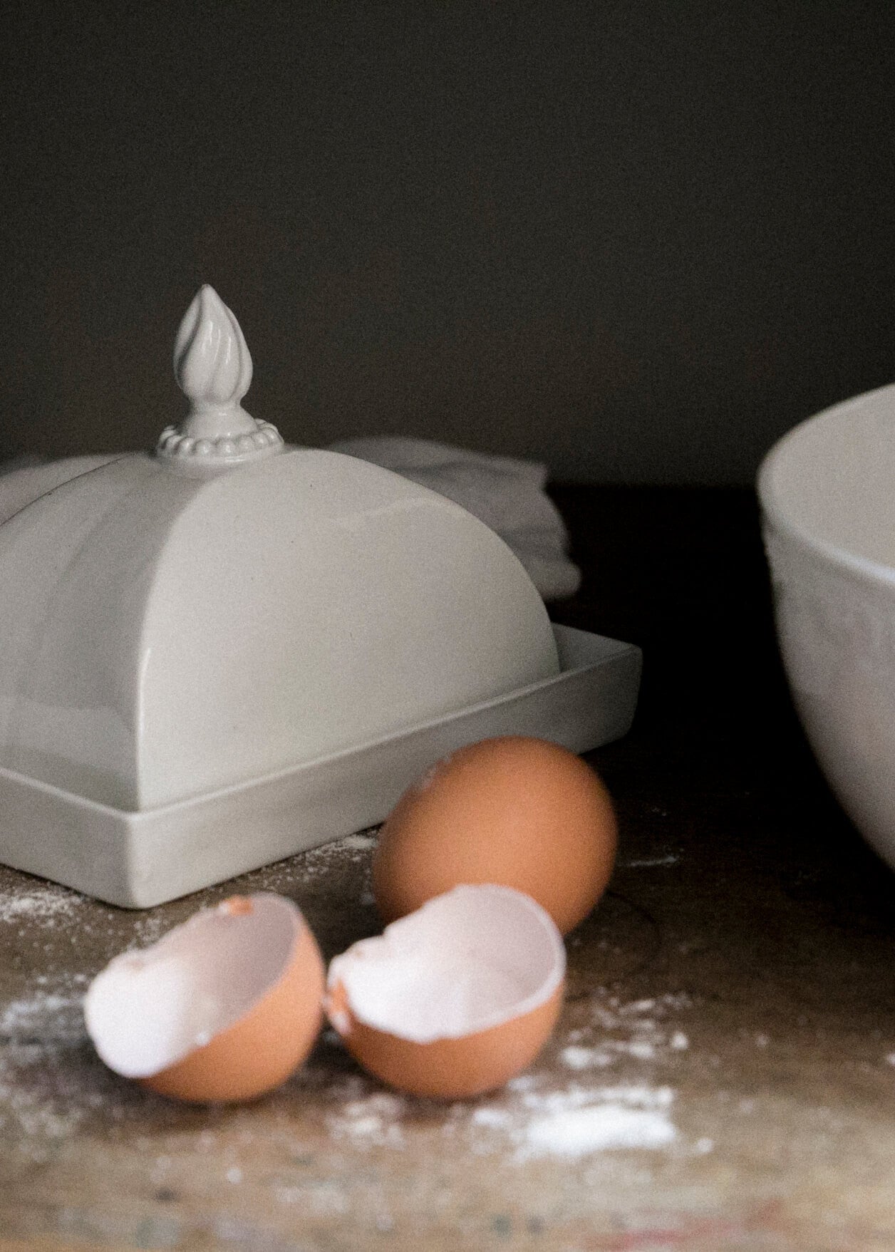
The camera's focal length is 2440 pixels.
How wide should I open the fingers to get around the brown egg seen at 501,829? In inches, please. Approximately 1.7 inches.
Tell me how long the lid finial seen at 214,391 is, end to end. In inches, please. Approximately 1.7 inches.
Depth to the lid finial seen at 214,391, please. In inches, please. Approximately 22.5 inches.
